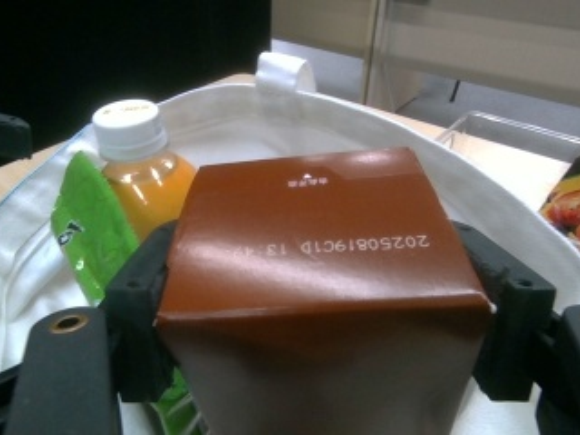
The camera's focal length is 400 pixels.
Query: Is distance camera to point x=367, y=80 smaller than 400 centimetres?
Result: Yes
Query: Ranking point x=196, y=276 and point x=376, y=28 by distance from the camera, which comes out farther?
Result: point x=376, y=28
Query: camera to point x=336, y=73 distance pls
I need it in cm.
Result: 237.6
